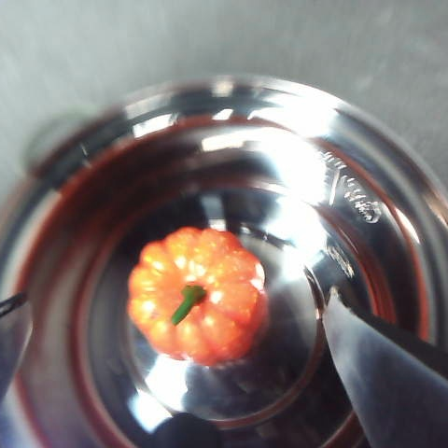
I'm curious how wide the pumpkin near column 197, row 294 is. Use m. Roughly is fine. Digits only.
0.08
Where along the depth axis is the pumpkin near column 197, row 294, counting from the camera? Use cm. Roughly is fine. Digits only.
21
